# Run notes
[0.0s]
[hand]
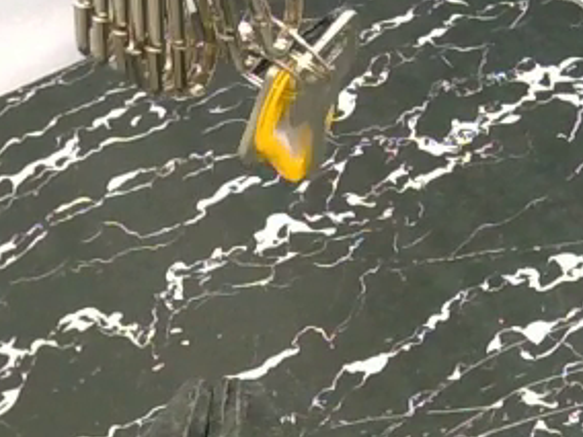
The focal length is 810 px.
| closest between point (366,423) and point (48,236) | point (366,423) |
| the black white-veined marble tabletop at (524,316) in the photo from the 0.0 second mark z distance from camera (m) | 0.52 |
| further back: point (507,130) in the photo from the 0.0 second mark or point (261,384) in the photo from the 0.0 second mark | point (507,130) in the photo from the 0.0 second mark |
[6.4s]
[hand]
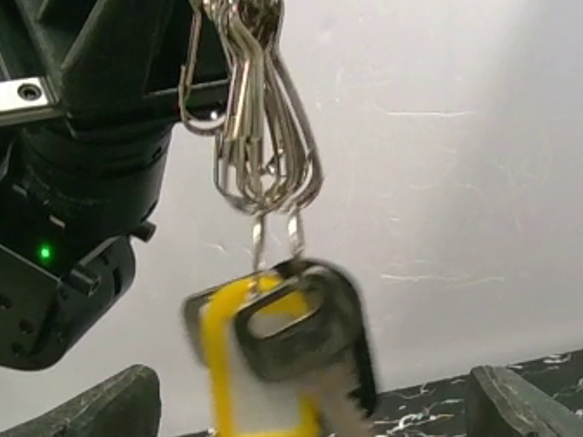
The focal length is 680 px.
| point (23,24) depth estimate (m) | 0.21 |
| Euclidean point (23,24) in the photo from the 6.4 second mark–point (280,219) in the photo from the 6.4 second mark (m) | 0.54 |
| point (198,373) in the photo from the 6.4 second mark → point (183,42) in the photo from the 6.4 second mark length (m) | 0.65 |
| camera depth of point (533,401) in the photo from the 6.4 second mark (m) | 0.11 |
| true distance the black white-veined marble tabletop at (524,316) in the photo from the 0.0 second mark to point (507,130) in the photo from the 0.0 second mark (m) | 0.17 |
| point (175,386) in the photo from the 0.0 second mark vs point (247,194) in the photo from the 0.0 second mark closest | point (175,386) in the photo from the 0.0 second mark |
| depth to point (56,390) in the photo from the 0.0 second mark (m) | 0.50 |
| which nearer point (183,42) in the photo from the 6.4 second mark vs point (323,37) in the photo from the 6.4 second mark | point (183,42) in the photo from the 6.4 second mark |
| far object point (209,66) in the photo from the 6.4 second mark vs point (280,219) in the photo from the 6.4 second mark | point (280,219) in the photo from the 6.4 second mark |
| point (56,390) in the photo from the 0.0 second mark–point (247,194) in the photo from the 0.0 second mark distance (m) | 0.20 |
